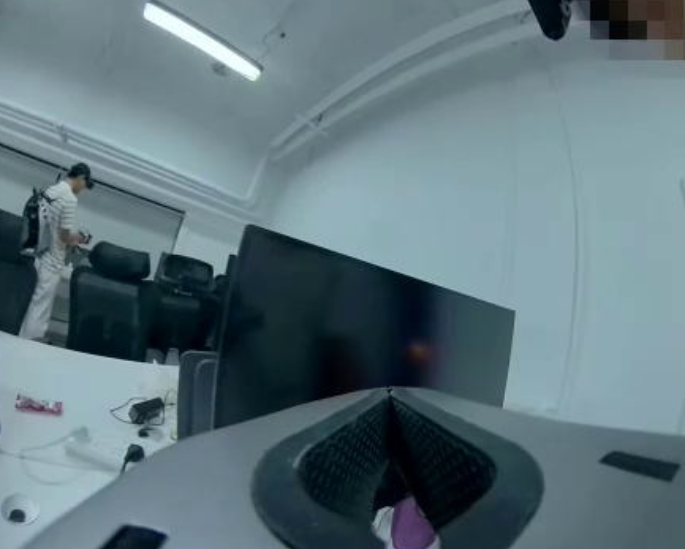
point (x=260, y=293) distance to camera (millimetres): 228
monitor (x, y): (x=363, y=336)
